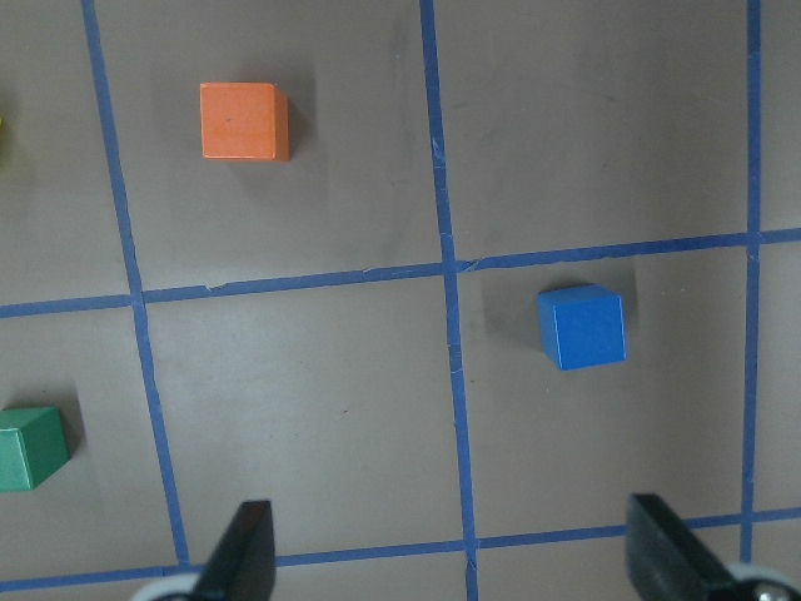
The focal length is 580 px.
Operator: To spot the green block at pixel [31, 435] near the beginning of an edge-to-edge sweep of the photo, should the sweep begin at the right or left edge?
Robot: left
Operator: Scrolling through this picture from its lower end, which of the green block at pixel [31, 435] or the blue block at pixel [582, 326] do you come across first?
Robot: the green block
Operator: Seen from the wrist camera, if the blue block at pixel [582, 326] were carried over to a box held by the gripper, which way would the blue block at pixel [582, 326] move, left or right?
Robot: left
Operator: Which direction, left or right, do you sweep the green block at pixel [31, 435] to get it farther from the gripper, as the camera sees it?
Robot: left
